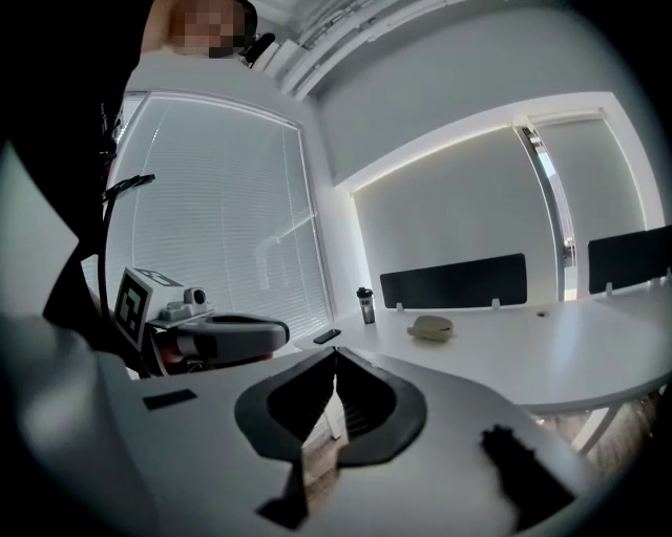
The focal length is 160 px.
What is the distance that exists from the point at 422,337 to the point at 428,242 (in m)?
0.663

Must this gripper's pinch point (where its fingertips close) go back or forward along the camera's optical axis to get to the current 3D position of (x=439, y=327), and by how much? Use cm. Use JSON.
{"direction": "forward", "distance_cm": 42.1}

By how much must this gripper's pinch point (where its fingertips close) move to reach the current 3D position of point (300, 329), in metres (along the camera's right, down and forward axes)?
(-0.209, 0.324, 0.795)

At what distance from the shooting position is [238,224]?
0.762 m

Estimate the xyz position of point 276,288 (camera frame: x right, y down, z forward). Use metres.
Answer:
(-0.337, 0.123, 0.853)

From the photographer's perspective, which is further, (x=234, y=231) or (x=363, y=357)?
(x=234, y=231)

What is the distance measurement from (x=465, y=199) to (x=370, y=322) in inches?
37.54

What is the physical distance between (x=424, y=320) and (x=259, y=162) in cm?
131.7

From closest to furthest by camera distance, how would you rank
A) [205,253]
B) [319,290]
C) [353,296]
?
[205,253]
[319,290]
[353,296]

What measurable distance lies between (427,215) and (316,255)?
804 millimetres

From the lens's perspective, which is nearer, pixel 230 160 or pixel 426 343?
pixel 426 343

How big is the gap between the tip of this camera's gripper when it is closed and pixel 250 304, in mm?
782

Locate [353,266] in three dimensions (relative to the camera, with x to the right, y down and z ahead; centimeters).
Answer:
(13.1, -0.1, 125.4)

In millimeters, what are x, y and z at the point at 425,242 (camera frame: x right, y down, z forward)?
(598, -164, 979)

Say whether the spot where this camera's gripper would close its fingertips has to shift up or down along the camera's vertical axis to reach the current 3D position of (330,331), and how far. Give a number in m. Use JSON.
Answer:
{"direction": "down", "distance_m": 0.310}

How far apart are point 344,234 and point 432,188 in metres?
0.722

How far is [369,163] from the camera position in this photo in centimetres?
103.8

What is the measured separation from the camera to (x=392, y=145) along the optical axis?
0.898 metres

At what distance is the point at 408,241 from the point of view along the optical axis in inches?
41.72

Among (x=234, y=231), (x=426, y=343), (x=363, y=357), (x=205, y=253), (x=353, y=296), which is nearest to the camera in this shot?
(x=363, y=357)

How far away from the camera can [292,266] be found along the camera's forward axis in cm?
94.1

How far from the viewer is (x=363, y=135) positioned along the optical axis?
1043 millimetres

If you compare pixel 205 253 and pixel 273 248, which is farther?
pixel 273 248

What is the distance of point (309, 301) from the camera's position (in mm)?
979

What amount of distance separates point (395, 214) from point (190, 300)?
122.0cm

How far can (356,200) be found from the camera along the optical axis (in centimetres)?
134.4

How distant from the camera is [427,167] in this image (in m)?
0.904
